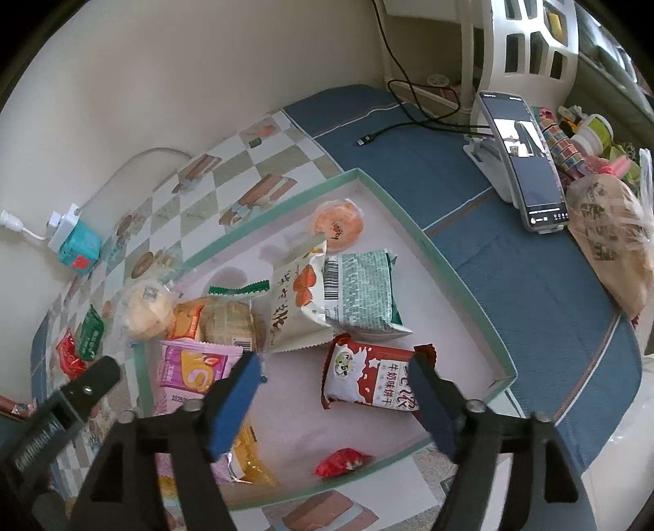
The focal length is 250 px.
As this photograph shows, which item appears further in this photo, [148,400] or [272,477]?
[148,400]

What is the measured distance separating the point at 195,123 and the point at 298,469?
0.533m

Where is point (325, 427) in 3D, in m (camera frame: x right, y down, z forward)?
(-0.004, 0.104, 0.167)

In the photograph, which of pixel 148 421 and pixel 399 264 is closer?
pixel 148 421

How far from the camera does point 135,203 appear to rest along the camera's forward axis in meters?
0.382

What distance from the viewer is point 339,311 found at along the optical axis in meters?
0.173

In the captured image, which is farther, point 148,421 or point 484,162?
point 484,162

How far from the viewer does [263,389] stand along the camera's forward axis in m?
0.188

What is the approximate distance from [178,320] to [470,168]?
35.4cm

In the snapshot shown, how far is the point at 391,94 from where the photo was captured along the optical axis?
35.0 cm

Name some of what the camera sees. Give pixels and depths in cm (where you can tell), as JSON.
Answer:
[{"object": "green pack", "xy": [366, 292], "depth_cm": 17.5}, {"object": "black cable", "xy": [404, 125]}, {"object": "bagged loaf", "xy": [609, 241]}, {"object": "small red sweet", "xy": [343, 462], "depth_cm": 14.1}, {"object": "shallow green-rimmed tray", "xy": [413, 229], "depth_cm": 19.6}, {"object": "red-and-white biscuit pack", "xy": [370, 378], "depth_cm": 15.2}]

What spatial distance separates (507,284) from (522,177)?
0.375 feet

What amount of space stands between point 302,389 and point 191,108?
48.2cm

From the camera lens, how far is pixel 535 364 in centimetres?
15.0

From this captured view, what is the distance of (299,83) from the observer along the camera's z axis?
0.368m

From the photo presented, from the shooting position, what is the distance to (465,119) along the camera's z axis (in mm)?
287

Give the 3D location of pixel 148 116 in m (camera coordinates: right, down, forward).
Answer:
(-0.325, -0.304, 0.274)

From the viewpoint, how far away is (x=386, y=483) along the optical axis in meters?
0.140
